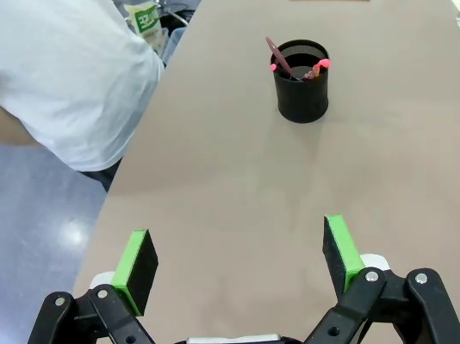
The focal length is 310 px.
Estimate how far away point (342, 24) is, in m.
0.572
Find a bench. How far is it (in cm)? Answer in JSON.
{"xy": [388, 60], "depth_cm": 50.4}
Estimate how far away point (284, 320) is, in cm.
34.6
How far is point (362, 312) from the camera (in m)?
0.078
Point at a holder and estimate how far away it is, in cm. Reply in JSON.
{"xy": [301, 91], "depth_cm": 41.5}
